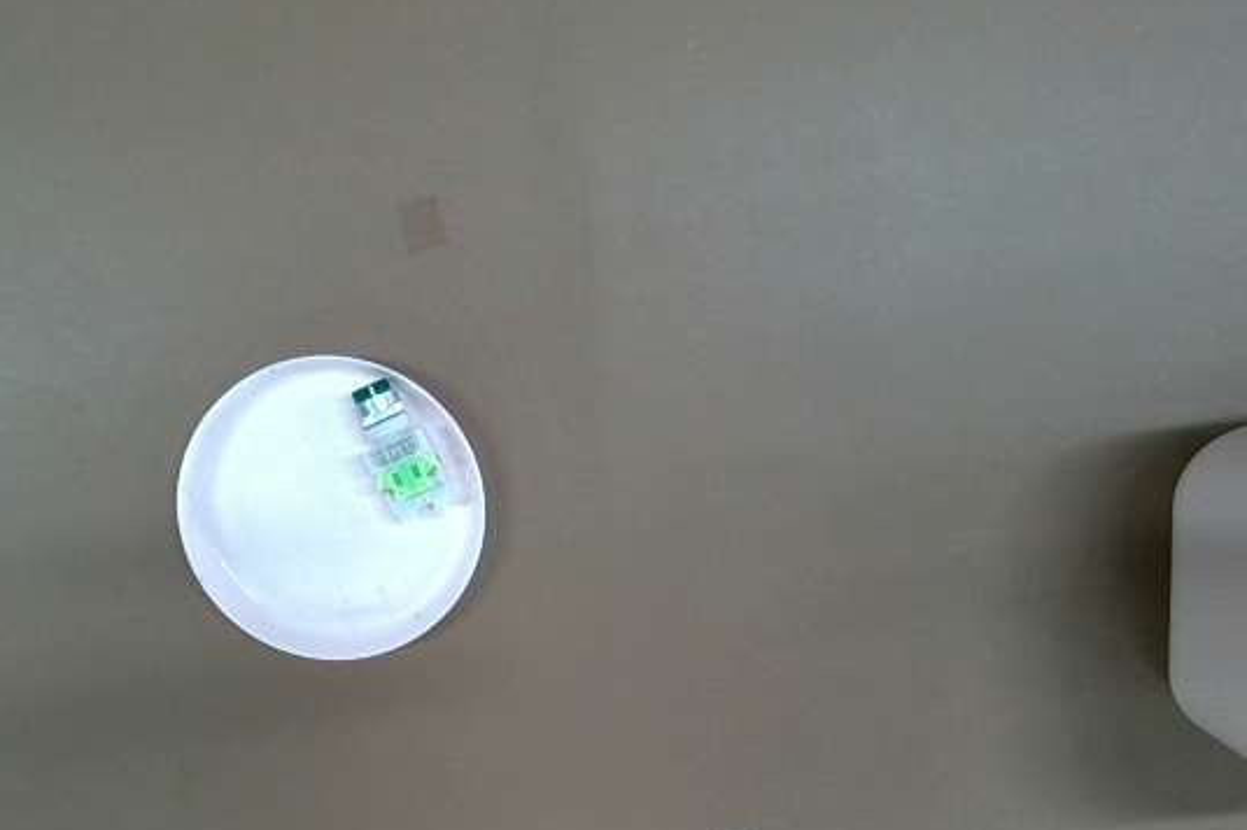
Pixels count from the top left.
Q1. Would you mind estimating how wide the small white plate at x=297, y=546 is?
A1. 7.2 inches or so.

